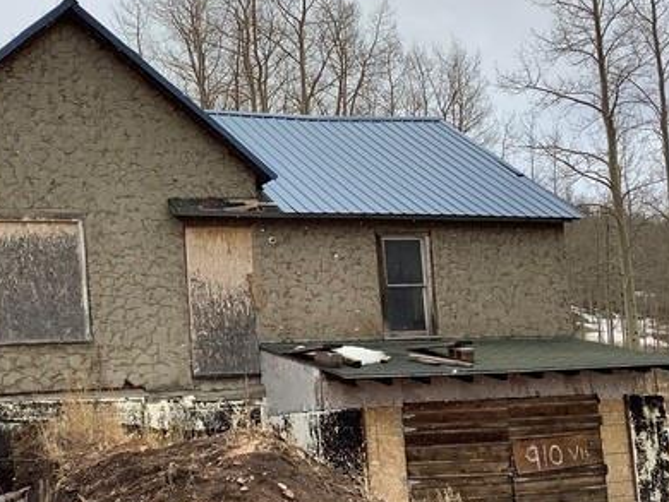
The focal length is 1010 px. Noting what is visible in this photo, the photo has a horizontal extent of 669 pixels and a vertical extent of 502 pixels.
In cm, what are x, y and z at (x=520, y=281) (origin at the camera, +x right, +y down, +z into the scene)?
(321, 55, 1816)

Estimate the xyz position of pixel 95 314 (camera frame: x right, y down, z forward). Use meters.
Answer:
(-3.40, 0.90, 14.13)

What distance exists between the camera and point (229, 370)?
48.9 ft

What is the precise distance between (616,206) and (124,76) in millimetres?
16595

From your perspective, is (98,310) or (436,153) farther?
(436,153)

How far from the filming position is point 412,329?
17173mm

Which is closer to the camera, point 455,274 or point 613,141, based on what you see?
point 455,274

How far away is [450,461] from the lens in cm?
1470

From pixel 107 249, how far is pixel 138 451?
4549mm

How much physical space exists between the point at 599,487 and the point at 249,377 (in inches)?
217

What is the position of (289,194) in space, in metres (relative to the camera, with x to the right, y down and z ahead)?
(-0.76, -0.93, 16.79)

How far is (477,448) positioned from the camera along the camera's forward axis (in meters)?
14.9

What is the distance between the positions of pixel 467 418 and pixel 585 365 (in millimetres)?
1895

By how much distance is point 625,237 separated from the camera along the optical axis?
27.5 m

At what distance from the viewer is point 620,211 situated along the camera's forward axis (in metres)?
27.5

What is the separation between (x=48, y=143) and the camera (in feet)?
46.7

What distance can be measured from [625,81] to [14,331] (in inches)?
815

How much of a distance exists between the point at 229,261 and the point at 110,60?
3.44 metres

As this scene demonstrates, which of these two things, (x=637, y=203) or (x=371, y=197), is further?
(x=637, y=203)

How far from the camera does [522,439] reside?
1525 cm

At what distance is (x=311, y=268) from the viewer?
16357 mm

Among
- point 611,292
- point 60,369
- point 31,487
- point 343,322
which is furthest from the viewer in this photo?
point 611,292

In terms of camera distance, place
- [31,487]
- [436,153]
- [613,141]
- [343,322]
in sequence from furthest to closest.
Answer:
[613,141], [436,153], [343,322], [31,487]
